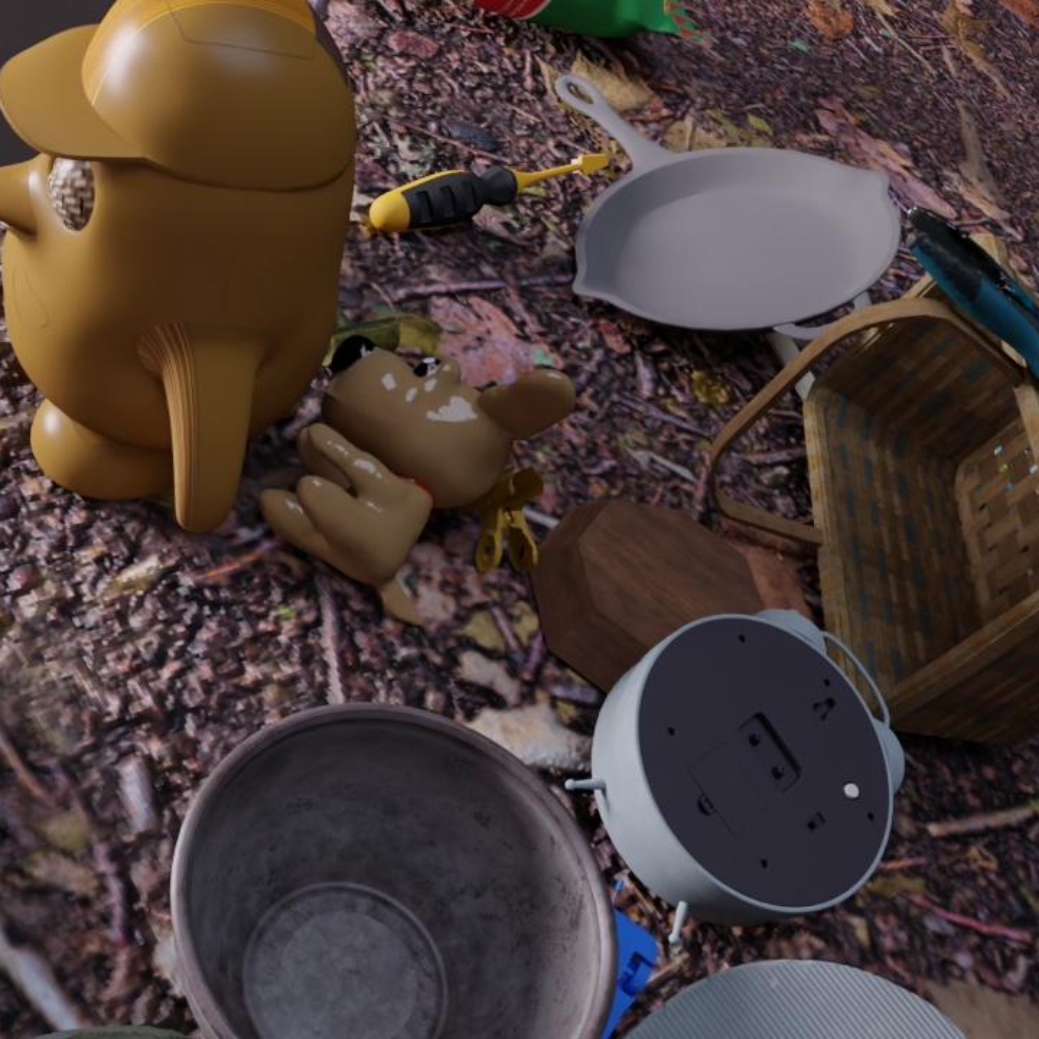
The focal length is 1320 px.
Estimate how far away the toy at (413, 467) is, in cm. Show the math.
Edge pixels: (259, 495), (534, 564)
Physical span ≈ 12.3 cm
Span in the image = √((534 − 259)² + (564 − 495)²) = 284 px
Distance from the camera = focal length × physical span ÷ span in the image = 1320 × 12.3 ÷ 284 = 57.2 cm
